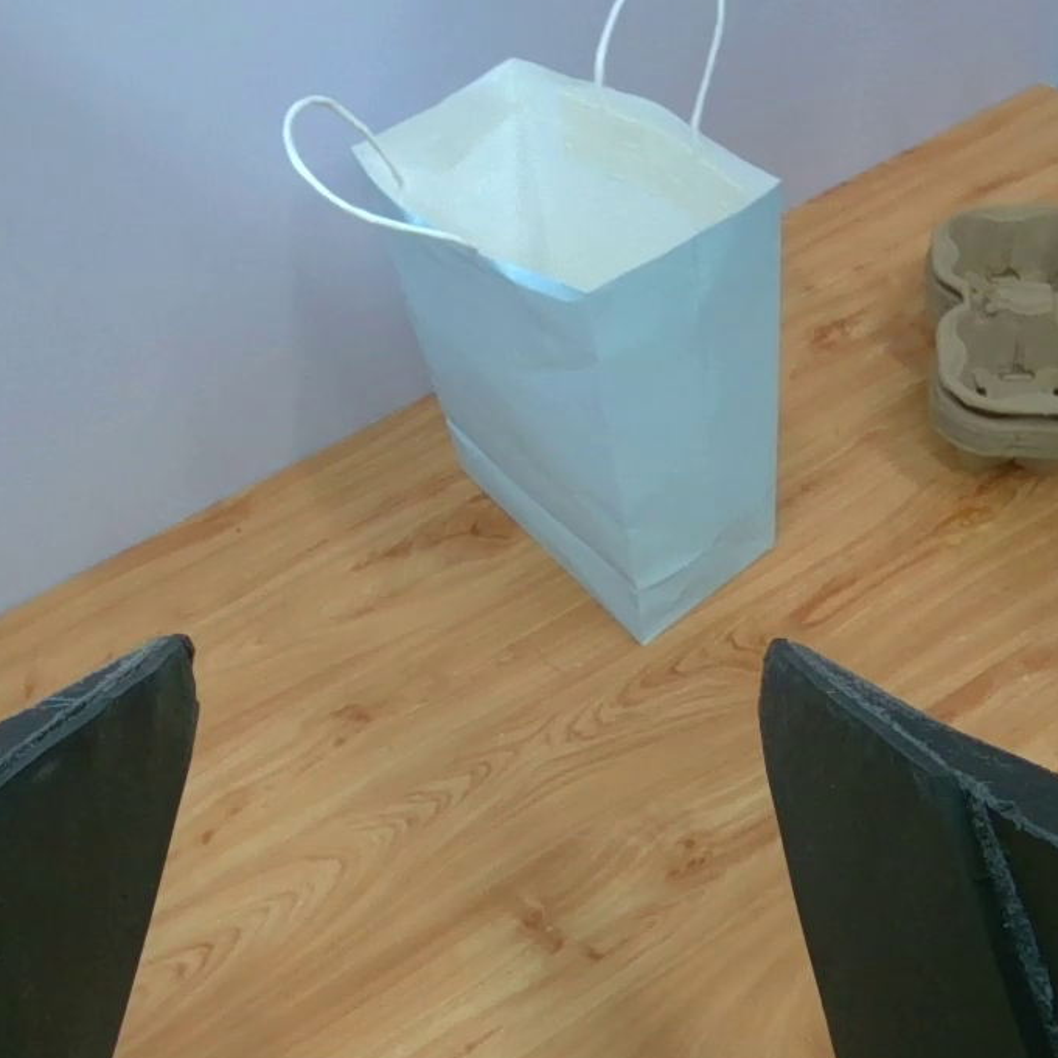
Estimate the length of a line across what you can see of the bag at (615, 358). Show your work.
Real size ≈ 33.4 cm
Edge pixels: (505, 63), (705, 597)
Size in the image = √((705 − 505)² + (597 − 63)²) = 570 px
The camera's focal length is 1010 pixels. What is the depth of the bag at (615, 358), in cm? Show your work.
Distance = focal length × real size ÷ size in the image = 1010 × 33.4 ÷ 570 = 59.2 cm
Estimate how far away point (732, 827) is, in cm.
54.5
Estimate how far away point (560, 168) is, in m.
0.572
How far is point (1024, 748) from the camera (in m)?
0.540
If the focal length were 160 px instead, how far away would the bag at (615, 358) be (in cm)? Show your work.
Distance = focal length × real size ÷ size in the image = 160 × 33.4 ÷ 570 = 9.4 cm
